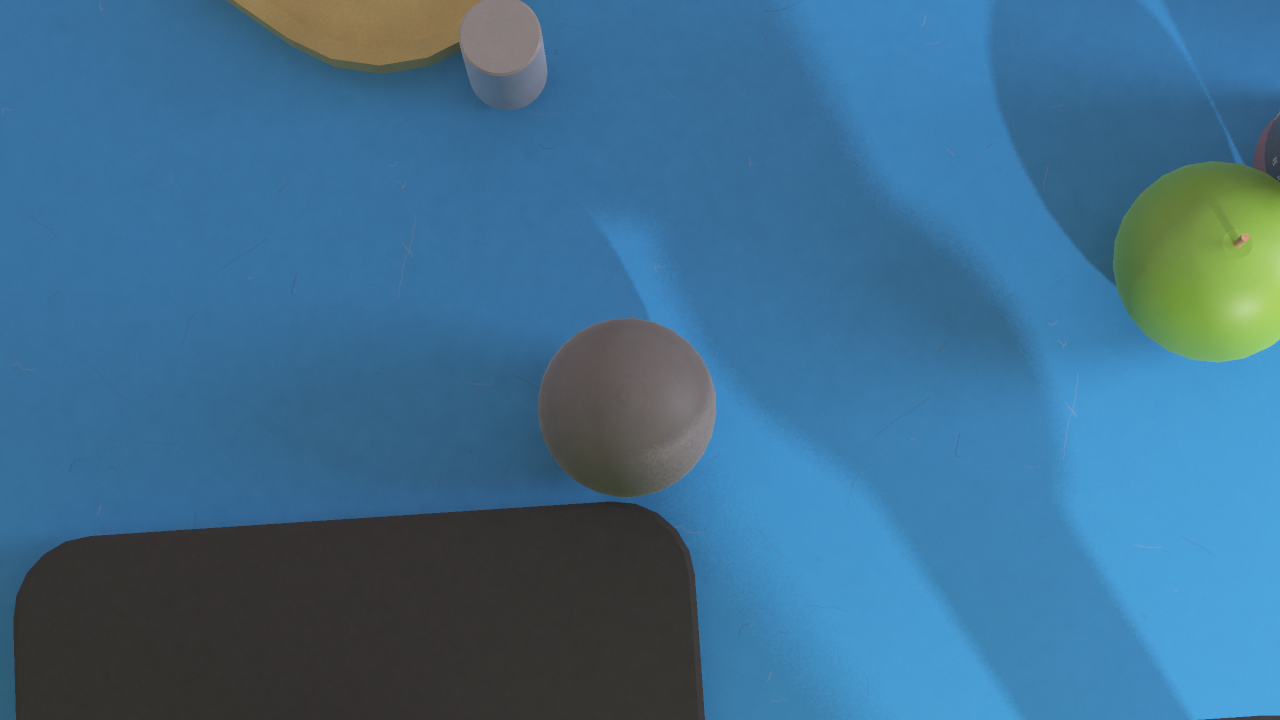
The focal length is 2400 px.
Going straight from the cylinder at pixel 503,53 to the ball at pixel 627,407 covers 12.2 cm.
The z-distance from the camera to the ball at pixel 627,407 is 73.3 cm.
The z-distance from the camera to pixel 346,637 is 76.9 cm.
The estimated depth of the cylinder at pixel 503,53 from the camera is 76.2 cm.
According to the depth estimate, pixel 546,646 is 76.9 cm from the camera.
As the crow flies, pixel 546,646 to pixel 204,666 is 11.0 cm.
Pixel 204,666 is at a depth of 76.8 cm.
